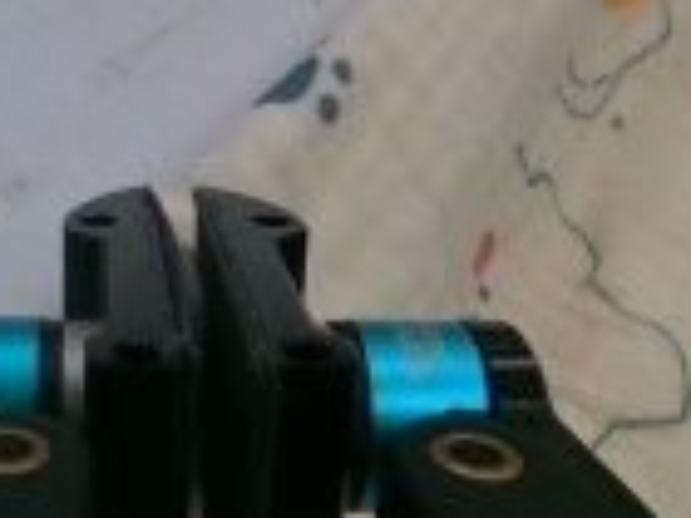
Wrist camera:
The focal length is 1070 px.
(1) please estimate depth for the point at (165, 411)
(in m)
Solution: Looks like 0.079 metres.
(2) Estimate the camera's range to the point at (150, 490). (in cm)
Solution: 8.0 centimetres or so.
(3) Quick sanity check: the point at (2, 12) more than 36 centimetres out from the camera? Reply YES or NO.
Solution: NO
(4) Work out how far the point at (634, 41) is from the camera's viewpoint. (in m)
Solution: Roughly 0.228 metres from the viewpoint.
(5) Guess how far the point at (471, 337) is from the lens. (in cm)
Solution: I'd say 8.9 centimetres.
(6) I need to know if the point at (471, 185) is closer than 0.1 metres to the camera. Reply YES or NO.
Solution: NO
